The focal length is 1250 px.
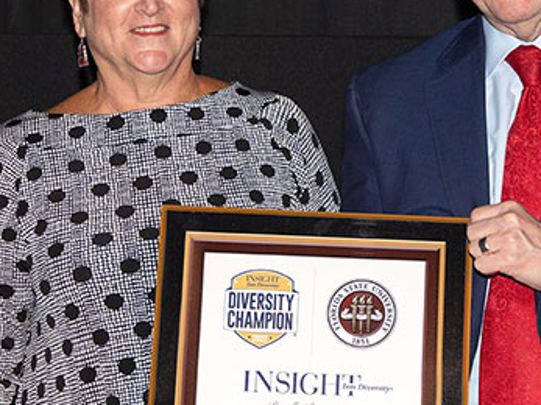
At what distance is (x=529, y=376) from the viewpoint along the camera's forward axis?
161 cm

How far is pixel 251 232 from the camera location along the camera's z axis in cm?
158

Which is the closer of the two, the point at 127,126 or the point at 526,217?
the point at 526,217

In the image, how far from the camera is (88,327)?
1.74 meters

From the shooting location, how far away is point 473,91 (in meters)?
1.73

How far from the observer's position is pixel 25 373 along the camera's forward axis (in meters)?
1.82

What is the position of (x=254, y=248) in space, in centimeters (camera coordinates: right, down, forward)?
(-2, 6, 157)

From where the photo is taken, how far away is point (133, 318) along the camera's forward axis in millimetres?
1733

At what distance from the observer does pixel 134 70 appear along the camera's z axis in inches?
72.7

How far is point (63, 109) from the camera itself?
1.94 meters

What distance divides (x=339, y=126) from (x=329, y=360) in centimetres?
102

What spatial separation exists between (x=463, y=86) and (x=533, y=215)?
226mm

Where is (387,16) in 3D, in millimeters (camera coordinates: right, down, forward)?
(261, -416, 2790)

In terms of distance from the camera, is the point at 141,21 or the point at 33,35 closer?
the point at 141,21

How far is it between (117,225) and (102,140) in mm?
142

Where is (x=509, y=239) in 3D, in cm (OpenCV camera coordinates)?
(29, 4, 152)

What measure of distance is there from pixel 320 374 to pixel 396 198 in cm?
33

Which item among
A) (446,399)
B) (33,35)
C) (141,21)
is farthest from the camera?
(33,35)

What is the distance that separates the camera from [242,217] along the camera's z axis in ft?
5.20

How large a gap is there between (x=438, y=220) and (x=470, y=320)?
15 cm

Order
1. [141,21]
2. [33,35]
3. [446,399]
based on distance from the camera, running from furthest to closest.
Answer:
[33,35], [141,21], [446,399]

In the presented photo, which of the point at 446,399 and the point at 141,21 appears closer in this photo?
the point at 446,399

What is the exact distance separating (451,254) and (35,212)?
626 millimetres
